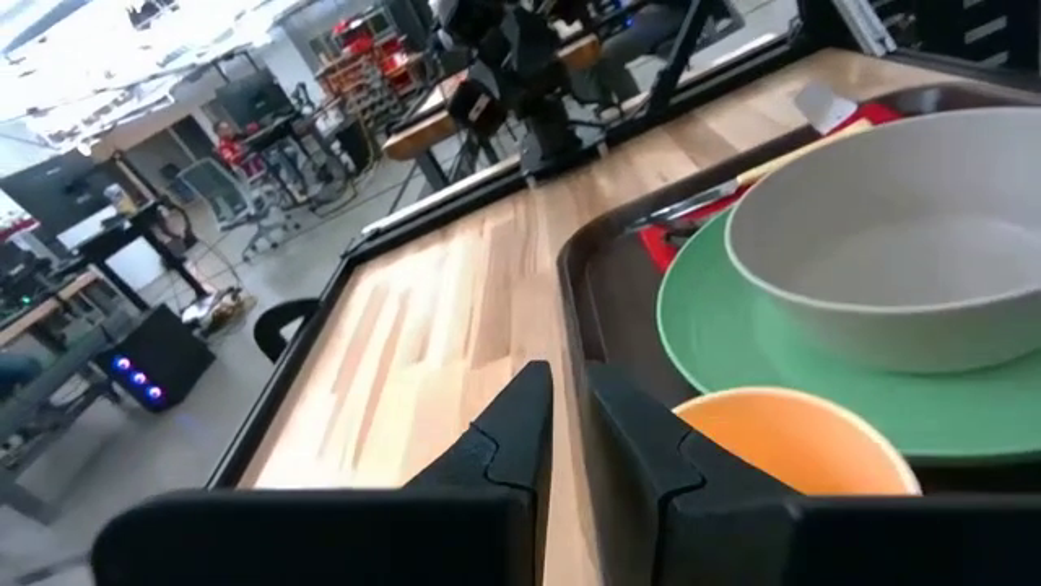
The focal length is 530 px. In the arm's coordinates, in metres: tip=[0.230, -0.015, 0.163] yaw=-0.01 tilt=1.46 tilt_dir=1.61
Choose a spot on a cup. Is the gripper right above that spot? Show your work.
Cup: at (799, 443)
Spot straight below the gripper: below the image
Error right in the image ≈ 0.051 m
Error up in the image ≈ 0.055 m
Image right, in the arm's axes = (cos(yaw), sin(yaw)) = (cos(-0.01), sin(-0.01)) = (1.000, -0.010)
Image up, in the arm's axes = (-sin(yaw), cos(yaw)) = (0.010, 1.000)
Move = error right × image right + error up × image up = 0.051 × (1.000, -0.010) + 0.055 × (0.010, 1.000) = (0.052, 0.054) m
Target = tip + move = (0.230, -0.015) + (0.052, 0.054) = (0.282, 0.039) m
Length of the move = √(0.052² + 0.054²) = 0.075 m
Lined up (within 0.02 m)? 0.075 ≥ 0.02, so no
